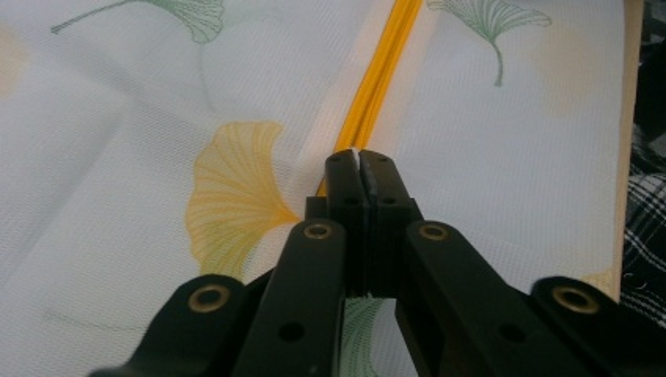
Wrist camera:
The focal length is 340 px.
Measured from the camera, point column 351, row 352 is 0.098 meters away.
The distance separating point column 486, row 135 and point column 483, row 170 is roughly 0.014 meters.
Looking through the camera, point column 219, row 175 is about 0.113 meters away.
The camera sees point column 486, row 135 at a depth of 0.125 meters.
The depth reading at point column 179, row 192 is 0.109 meters.
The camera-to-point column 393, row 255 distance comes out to 0.081 meters.
